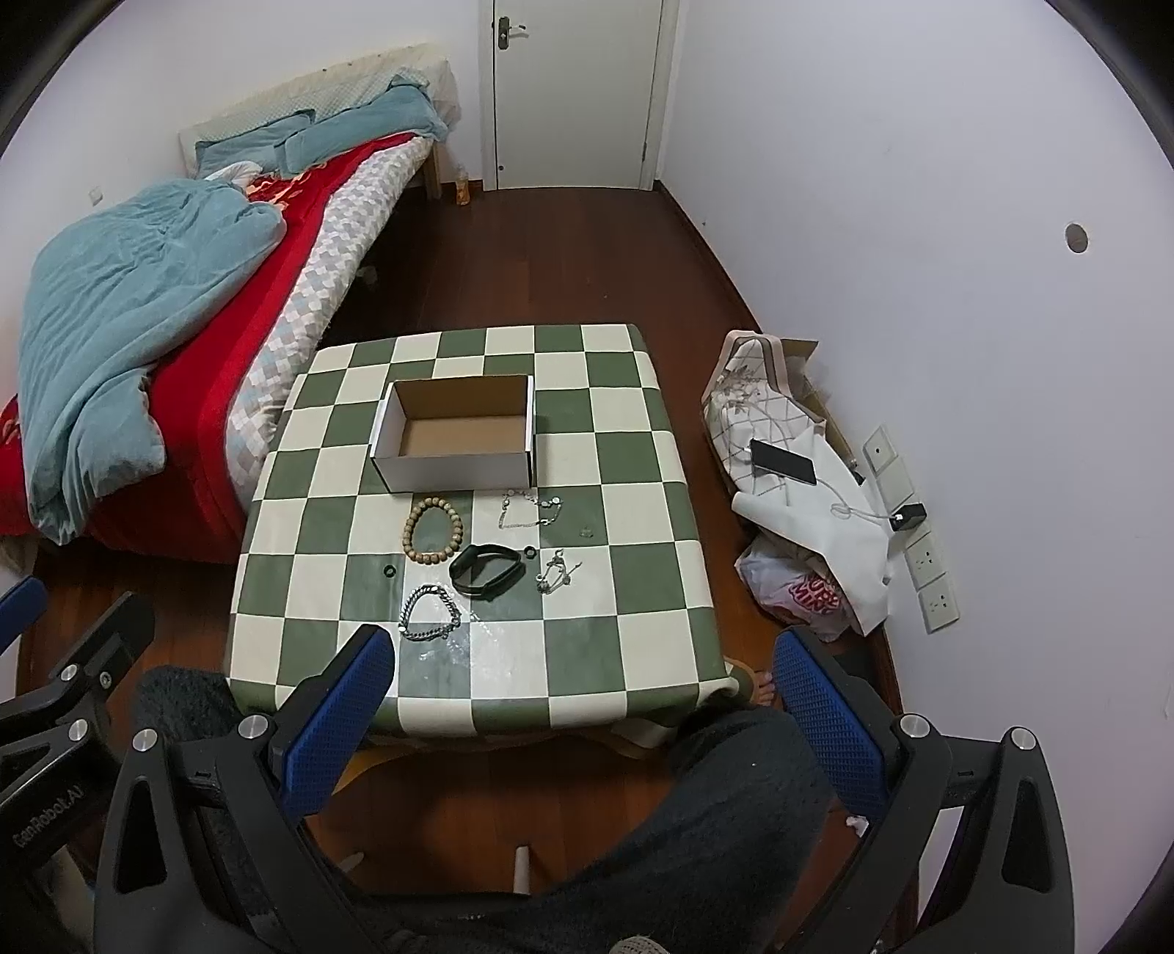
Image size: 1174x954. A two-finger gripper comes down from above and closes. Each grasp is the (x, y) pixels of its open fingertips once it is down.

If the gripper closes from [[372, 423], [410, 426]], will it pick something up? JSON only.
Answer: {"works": true}

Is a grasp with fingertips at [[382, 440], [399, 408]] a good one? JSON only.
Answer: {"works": false, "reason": "too_narrow"}

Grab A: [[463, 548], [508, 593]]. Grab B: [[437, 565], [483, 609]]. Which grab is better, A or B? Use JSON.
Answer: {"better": "A", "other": "slips"}

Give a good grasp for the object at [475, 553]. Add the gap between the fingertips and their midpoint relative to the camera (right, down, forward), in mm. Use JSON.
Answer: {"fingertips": [[453, 550], [519, 591]], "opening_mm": 87, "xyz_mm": [-104, 75, 466]}

